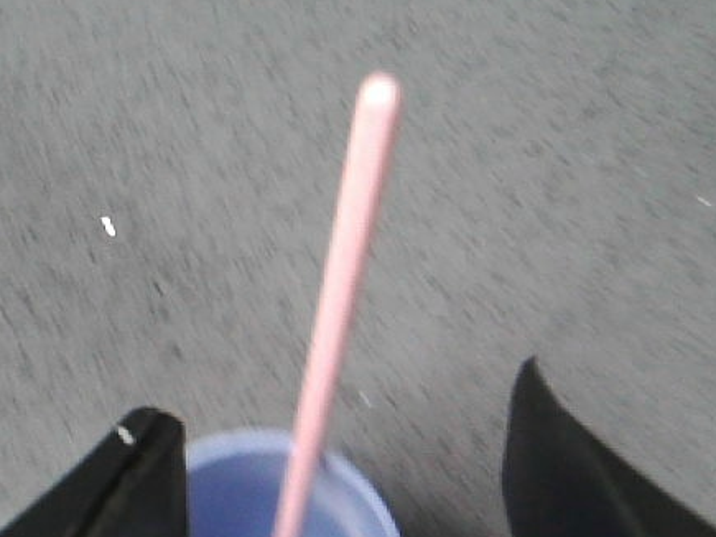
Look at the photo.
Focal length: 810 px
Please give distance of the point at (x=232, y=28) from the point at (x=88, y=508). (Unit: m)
0.369
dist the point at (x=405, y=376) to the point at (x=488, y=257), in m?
0.065
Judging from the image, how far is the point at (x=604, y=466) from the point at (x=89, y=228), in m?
0.315
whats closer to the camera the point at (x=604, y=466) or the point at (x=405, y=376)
point at (x=604, y=466)
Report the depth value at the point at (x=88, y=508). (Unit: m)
0.085
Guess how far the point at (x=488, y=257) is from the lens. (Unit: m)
0.355
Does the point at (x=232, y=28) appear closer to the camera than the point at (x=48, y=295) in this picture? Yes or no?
No.
